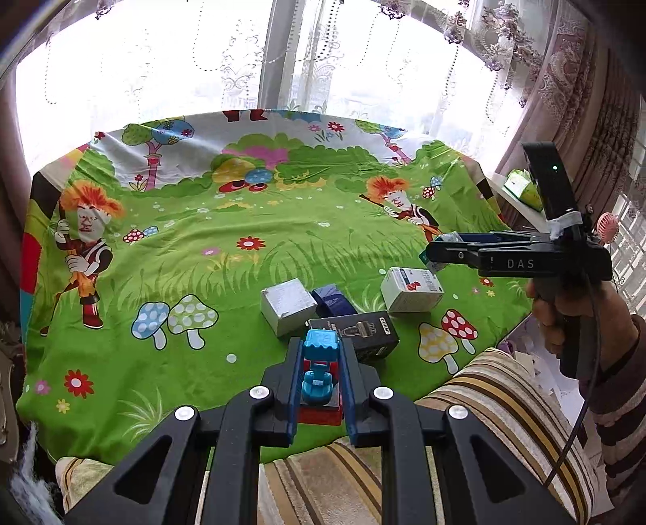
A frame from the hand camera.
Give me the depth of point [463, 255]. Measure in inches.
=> 7.0 inches.
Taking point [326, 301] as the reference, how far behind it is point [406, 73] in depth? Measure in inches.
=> 9.7 inches.
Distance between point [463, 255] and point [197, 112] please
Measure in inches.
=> 23.9 inches.
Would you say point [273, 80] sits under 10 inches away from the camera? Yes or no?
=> No.
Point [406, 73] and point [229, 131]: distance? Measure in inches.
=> 21.0 inches.
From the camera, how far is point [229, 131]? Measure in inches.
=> 18.0 inches.
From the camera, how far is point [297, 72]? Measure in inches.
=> 18.1 inches.
